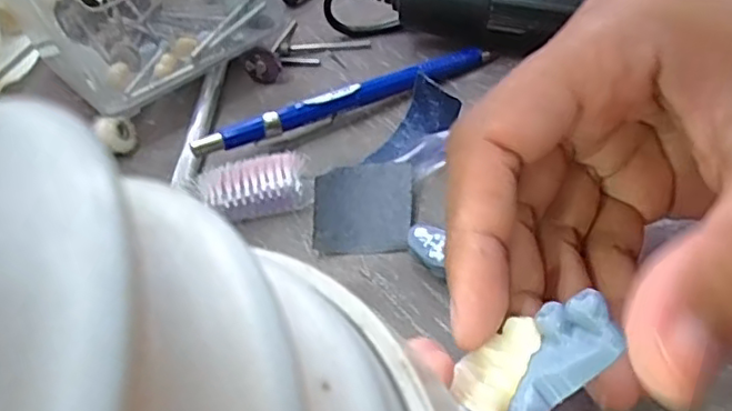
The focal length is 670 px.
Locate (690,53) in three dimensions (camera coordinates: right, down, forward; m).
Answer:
(0.068, -0.032, 0.140)

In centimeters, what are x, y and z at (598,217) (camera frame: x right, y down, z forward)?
(6.2, 0.3, 17.9)

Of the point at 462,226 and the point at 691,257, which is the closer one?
the point at 691,257

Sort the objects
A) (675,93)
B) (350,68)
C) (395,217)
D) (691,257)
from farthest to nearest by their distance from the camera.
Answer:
(350,68), (395,217), (675,93), (691,257)

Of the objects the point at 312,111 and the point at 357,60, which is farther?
the point at 357,60

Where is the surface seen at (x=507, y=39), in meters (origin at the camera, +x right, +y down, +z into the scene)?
(0.057, -0.068, 0.271)

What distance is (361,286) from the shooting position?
211mm

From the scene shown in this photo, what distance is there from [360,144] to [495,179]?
0.12 meters

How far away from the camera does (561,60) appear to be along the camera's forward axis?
0.476 ft

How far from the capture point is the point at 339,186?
8.91 inches

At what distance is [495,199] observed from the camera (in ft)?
0.47

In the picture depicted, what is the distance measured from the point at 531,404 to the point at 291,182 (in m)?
0.12

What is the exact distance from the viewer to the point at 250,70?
0.28 metres

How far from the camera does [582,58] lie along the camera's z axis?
0.14 metres

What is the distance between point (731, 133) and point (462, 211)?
0.06 meters

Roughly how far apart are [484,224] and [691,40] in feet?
0.19

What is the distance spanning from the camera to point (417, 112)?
251 millimetres

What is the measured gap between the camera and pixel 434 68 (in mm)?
270

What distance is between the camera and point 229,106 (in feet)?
0.90

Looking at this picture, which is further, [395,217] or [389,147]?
[389,147]

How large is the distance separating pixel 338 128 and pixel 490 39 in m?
0.07

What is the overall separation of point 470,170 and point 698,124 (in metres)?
0.05

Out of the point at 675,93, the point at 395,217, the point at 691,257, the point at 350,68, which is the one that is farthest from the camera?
the point at 350,68
